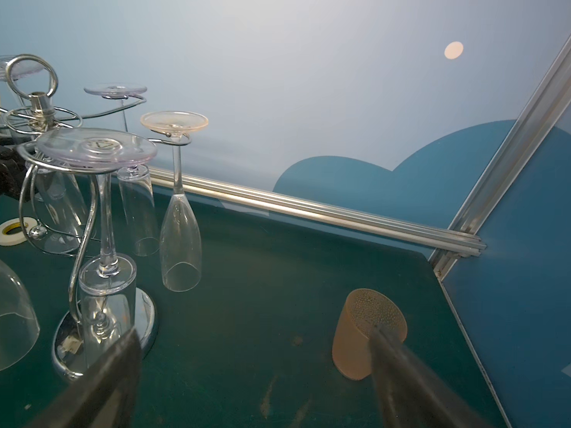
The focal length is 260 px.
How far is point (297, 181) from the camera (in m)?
0.63
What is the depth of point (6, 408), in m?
0.32
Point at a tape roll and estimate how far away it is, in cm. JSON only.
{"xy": [7, 235], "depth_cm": 53.6}
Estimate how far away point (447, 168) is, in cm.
54.2
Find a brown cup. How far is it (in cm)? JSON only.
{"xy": [368, 309], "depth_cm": 38.0}
